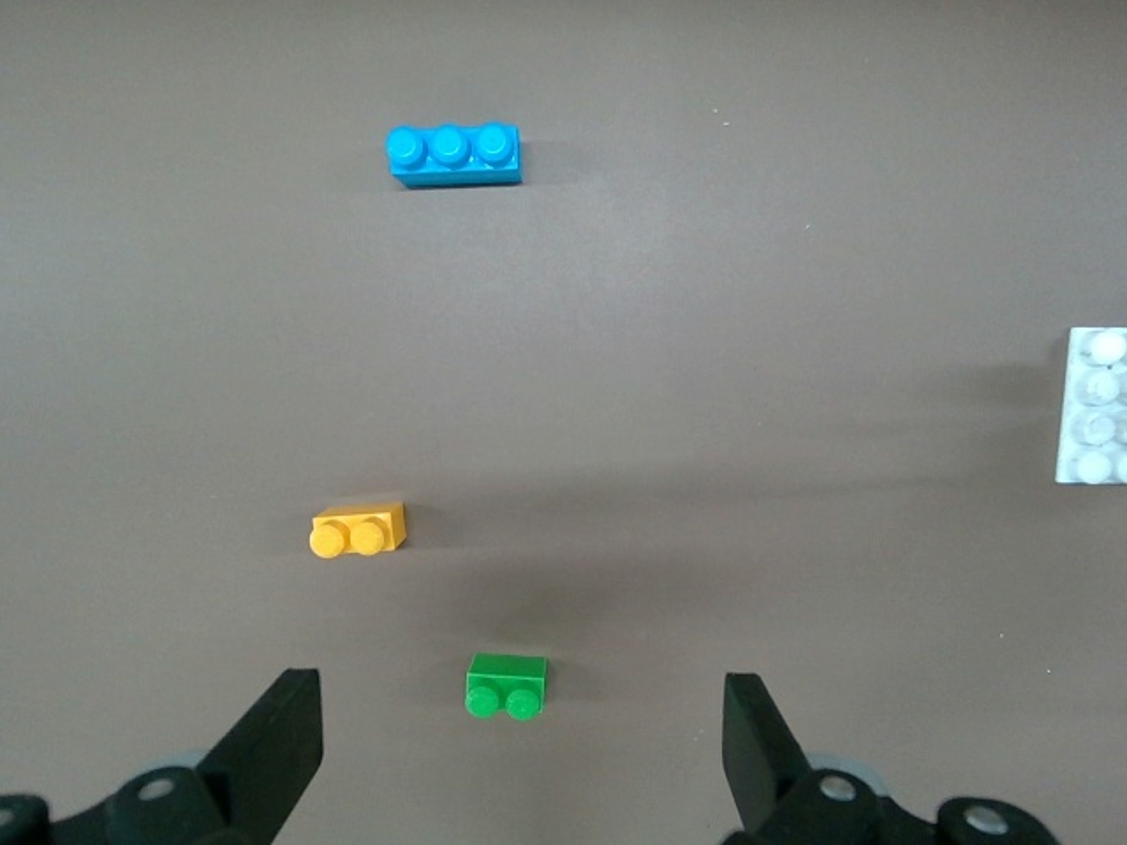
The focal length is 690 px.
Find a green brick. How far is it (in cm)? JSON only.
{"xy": [508, 685], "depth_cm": 55.3}
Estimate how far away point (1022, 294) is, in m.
0.541
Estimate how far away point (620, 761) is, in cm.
60.0
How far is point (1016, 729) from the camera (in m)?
0.590
